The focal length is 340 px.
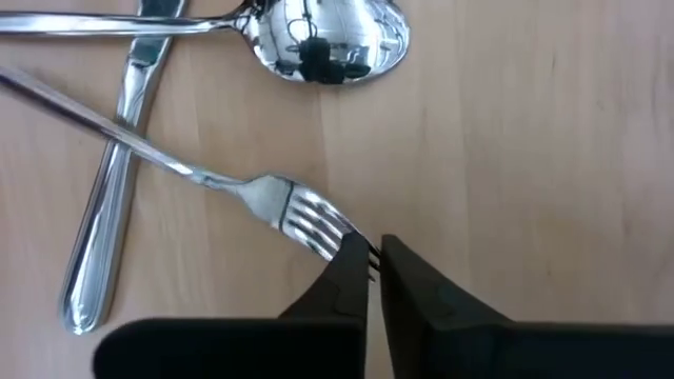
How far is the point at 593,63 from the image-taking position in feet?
0.334

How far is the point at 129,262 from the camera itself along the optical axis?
0.431 ft

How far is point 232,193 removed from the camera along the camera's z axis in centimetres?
11.9

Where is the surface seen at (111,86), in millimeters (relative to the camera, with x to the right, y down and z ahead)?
(-83, -39, 124)

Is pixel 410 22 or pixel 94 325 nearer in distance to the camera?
pixel 410 22

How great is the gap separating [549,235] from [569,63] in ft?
0.174

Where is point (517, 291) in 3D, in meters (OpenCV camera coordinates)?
(0.059, 0.032, 0.110)

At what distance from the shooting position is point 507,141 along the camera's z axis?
10.7 centimetres

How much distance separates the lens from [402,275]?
0.077 meters

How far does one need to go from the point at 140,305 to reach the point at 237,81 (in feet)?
0.308

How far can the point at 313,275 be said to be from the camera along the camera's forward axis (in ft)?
0.394

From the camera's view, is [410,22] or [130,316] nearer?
[410,22]

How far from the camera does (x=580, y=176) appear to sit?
0.344 ft

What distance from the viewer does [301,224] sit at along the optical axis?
114 mm

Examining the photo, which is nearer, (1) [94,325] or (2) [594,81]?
(2) [594,81]

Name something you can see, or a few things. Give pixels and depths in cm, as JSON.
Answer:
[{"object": "knife", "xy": [111, 200], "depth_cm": 12.4}, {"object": "spoon", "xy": [332, 38], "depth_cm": 10.5}, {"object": "fork", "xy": [190, 173], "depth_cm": 12.1}]

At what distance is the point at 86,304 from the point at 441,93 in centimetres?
15.3
